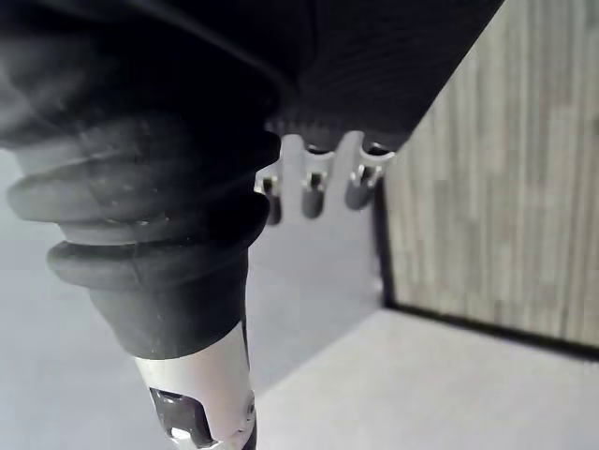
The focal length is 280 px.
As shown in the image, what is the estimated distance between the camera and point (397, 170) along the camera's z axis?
764 millimetres

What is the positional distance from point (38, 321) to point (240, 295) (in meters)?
0.475

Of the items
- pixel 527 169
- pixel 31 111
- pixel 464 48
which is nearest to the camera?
pixel 31 111

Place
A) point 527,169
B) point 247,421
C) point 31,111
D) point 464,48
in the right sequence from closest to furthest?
point 31,111, point 464,48, point 247,421, point 527,169

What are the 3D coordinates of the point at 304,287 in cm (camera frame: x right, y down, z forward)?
(3.0, 12.5, 68.0)

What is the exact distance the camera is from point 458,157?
0.653 metres

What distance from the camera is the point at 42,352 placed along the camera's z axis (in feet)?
1.312

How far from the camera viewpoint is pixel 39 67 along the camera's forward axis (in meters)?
0.040

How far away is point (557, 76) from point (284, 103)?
0.667m

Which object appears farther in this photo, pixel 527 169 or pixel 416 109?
pixel 527 169

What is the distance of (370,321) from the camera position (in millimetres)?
727

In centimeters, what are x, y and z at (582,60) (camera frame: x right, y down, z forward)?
(47.3, -28.4, 44.7)

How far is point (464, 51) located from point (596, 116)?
2.066 feet

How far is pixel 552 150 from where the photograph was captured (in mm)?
523

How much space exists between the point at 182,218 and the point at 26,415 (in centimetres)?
55.7

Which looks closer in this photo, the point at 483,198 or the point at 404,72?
the point at 404,72

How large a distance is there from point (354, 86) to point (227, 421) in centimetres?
10.0

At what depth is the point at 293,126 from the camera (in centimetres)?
7.8

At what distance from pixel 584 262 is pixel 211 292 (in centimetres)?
75.6

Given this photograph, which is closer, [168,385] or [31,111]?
[31,111]

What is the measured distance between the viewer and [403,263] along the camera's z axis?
0.849 meters

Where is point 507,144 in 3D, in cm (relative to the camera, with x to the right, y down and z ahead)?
(43.6, -18.3, 57.4)

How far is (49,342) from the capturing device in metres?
0.404
